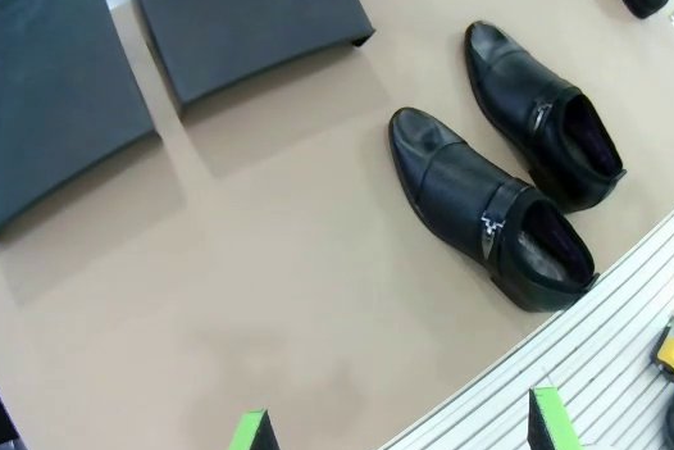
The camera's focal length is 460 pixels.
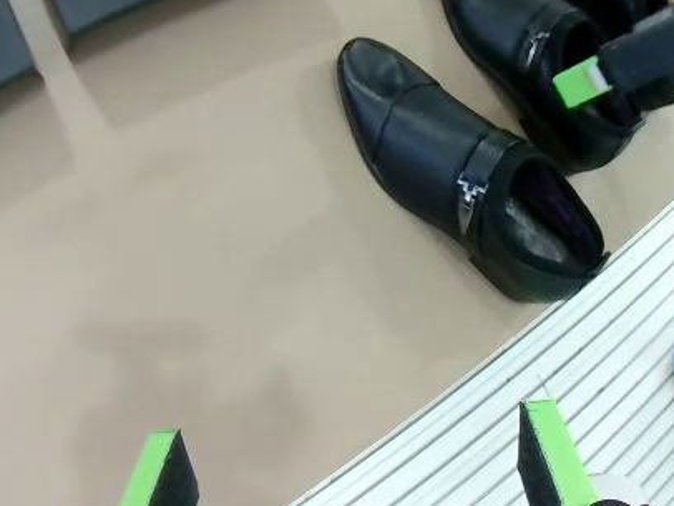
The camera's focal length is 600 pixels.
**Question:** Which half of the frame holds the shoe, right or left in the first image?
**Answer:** Right.

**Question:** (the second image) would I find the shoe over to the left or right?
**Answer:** Right.

